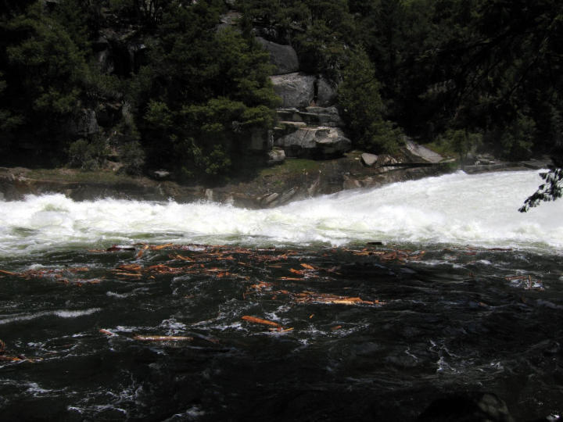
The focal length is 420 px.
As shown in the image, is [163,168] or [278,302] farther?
[163,168]

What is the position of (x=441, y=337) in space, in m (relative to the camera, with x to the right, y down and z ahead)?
(2.11, 1.67, 5.56)

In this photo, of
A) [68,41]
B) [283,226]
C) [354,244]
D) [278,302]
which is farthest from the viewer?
[68,41]

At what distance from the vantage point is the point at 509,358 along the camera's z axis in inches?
195

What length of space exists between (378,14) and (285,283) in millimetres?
34144

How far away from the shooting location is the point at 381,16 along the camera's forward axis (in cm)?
3544

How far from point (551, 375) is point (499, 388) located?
0.74 m

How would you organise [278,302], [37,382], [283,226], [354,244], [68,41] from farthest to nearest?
[68,41]
[283,226]
[354,244]
[278,302]
[37,382]

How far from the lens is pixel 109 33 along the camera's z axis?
85.9 ft

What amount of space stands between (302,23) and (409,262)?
23.5m

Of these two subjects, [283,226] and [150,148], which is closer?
[283,226]

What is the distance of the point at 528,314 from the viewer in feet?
21.0

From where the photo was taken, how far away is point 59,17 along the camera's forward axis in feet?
75.0

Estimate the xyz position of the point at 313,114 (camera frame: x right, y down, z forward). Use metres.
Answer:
(1.97, -5.86, 25.61)

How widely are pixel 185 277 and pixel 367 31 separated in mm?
31331

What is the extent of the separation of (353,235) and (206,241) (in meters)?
4.73

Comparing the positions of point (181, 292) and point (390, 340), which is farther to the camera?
point (181, 292)

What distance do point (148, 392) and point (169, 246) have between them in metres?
7.32

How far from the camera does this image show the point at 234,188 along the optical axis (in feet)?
70.7

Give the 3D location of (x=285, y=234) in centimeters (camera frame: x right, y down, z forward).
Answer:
(14, 76, 1338)

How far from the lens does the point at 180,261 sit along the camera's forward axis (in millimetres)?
9688

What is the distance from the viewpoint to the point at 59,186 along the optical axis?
18.6m

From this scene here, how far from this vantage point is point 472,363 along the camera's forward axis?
483 centimetres
